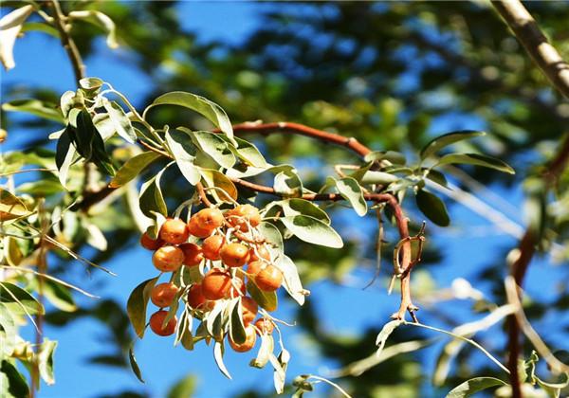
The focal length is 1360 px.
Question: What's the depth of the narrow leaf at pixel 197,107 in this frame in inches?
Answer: 20.4

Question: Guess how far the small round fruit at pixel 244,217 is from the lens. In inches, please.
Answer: 19.7

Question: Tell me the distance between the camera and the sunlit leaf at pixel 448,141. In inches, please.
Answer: 24.1

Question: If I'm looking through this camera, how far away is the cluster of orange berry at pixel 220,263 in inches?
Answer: 19.9

